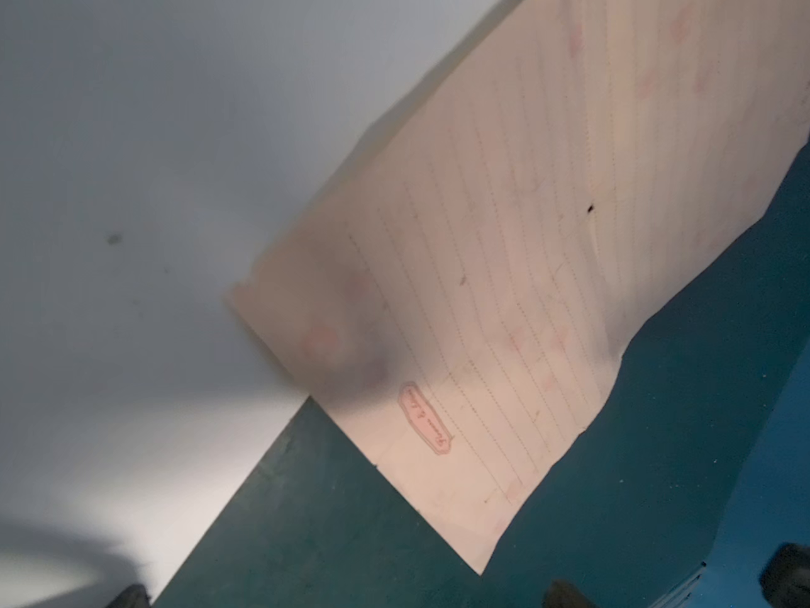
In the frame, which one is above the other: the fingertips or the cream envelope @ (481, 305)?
the cream envelope @ (481, 305)
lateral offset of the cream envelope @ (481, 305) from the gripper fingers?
right: 3.9 cm
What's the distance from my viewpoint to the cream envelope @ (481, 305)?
~12.3 cm
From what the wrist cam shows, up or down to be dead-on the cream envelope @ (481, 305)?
up
